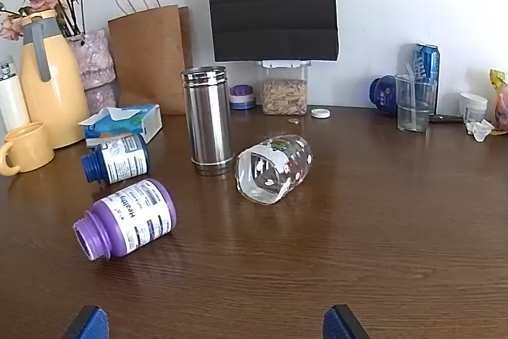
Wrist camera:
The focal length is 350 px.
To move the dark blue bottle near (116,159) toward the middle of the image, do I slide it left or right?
Right.
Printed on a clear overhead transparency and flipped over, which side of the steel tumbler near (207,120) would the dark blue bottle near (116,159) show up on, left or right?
Right.
